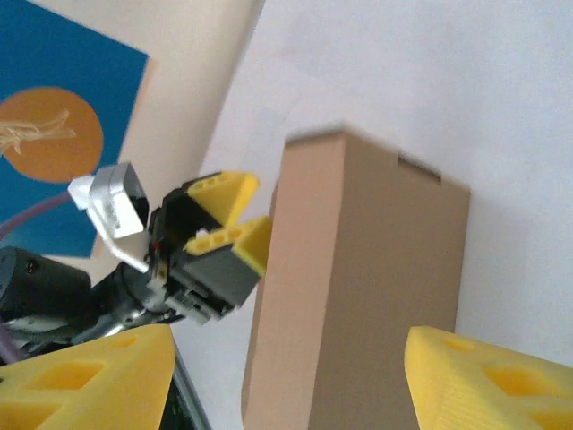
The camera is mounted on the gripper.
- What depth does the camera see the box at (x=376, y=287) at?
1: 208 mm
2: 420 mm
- 1
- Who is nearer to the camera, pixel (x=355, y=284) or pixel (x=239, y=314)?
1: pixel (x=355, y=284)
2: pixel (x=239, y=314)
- 1
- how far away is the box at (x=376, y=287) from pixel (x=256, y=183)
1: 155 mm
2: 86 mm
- 1
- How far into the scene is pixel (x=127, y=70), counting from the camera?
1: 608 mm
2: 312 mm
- 1
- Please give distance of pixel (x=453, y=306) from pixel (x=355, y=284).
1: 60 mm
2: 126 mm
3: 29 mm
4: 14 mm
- 2
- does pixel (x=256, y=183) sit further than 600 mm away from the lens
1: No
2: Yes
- 1
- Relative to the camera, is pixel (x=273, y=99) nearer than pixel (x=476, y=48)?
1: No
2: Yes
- 1
